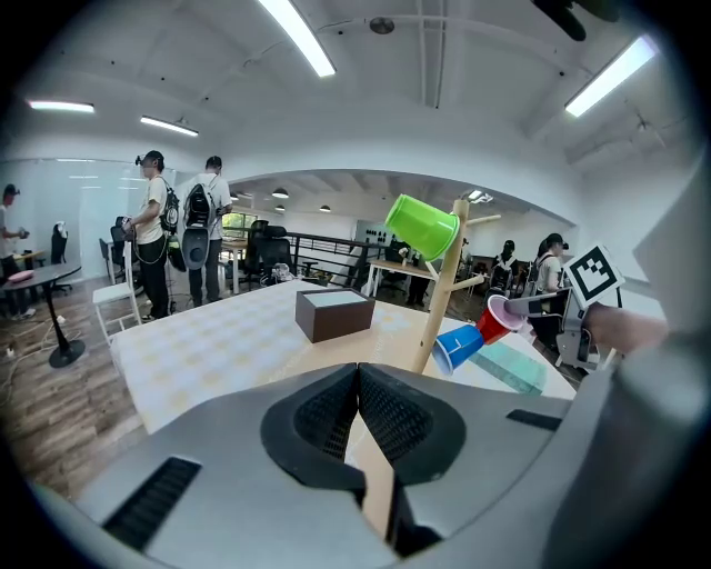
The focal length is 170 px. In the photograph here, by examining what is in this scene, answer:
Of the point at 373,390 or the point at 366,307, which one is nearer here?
the point at 373,390

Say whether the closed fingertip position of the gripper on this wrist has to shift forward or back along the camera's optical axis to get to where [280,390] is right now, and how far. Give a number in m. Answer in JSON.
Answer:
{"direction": "back", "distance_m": 0.040}

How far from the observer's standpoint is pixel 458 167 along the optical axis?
213.9cm

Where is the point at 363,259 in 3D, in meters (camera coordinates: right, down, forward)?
(0.153, -0.392, 2.819)

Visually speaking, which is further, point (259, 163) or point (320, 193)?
point (320, 193)

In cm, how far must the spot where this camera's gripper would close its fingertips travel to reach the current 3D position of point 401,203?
16.9

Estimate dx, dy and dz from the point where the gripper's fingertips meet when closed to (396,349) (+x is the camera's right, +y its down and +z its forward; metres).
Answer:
(0.103, 0.127, 0.317)

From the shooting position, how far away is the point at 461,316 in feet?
9.935

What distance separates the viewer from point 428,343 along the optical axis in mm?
238

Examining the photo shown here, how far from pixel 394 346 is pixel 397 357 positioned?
0.050 m

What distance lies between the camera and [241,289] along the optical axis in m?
2.368

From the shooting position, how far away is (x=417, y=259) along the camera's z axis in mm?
2803

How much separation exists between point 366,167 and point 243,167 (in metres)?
3.048

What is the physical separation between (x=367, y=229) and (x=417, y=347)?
4.772 meters

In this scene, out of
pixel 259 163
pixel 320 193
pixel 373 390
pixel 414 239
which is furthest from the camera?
pixel 320 193

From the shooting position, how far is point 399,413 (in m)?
0.068

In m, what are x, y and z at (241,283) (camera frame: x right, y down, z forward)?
(-1.922, 0.023, 2.549)

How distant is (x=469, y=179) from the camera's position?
7.020 feet

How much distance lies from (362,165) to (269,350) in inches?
123.21

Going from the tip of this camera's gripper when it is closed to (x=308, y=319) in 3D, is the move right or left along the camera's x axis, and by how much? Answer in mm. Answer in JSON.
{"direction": "left", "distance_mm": 125}

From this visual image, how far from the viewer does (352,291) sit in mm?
570

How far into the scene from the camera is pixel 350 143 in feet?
8.195

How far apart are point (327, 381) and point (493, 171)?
3489 mm

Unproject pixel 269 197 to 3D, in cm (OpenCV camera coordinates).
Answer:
(-277.8, -278.5, 479.8)

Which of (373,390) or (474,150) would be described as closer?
(373,390)

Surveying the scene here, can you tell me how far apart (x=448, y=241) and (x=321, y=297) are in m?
0.358

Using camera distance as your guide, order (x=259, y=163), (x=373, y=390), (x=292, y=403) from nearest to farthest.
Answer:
1. (x=292, y=403)
2. (x=373, y=390)
3. (x=259, y=163)
